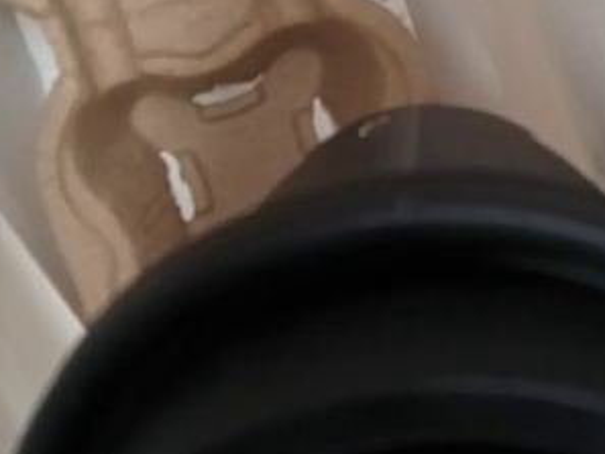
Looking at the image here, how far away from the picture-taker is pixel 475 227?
83mm

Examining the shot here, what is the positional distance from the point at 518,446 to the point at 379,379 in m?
0.012

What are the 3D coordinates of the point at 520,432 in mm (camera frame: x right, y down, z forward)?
(16, 15, 75)

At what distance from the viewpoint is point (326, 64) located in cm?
25.8

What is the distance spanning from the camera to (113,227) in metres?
0.266

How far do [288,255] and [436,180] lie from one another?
0.014m

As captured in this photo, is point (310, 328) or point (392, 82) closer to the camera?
point (310, 328)

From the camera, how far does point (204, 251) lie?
0.088 metres

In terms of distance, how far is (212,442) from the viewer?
7.7cm

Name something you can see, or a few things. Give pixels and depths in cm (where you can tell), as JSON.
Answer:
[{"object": "black lidded takeout coffee cup", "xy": [445, 450], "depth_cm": 7.7}, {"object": "brown cup carrier", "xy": [161, 43]}]

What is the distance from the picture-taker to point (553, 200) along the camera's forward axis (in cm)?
8.5

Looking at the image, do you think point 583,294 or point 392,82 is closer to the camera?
point 583,294

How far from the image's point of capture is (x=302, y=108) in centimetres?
26.2

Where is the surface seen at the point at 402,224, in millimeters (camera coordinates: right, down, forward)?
(8, 0, 83)

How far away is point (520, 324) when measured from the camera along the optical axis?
0.080 m

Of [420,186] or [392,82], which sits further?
[392,82]
